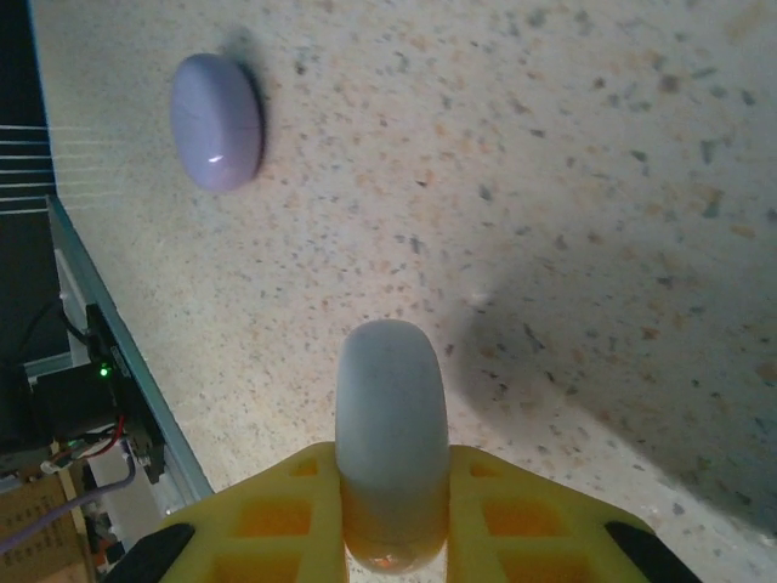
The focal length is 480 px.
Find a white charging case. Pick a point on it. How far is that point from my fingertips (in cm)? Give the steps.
Where the fingertips would meet: at (397, 473), depth ~ 9.3 cm
White charging case: at (391, 426), depth ~ 7.7 cm
Ahead = object depth - fingertip depth = 7.7 - 9.3 = -1.6 cm
Right of the fingertips ~ -0.1 cm
Down from the fingertips ~ -1.3 cm
Total distance = sqrt(ahead**2 + right**2 + down**2) = sqrt((-1.6)**2 + (-0.1)**2 + (-1.3)**2) = 2.1 cm
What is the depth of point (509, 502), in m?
0.070
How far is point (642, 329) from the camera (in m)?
0.088
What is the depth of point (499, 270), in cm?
10.9
